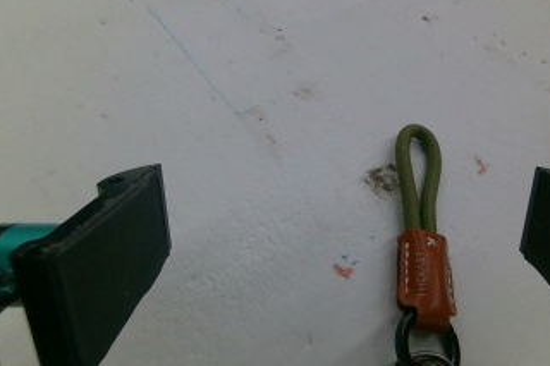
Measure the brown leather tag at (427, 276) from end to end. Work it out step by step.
Physical span ≈ 3.9 cm
Opposite edges: (427, 232), (427, 329)
Apparent span = 329 - 232 = 97 px
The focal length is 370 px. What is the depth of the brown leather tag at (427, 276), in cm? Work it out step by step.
Depth = focal length * physical span / apparent span = 370 * 3.9 / 97 = 14.9 cm
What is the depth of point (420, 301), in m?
0.146
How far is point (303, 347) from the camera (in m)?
0.144
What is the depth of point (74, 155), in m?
0.189
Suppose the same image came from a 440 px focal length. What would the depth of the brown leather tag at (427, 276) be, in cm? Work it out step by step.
Depth = focal length * physical span / apparent span = 440 * 3.9 / 97 = 17.7 cm
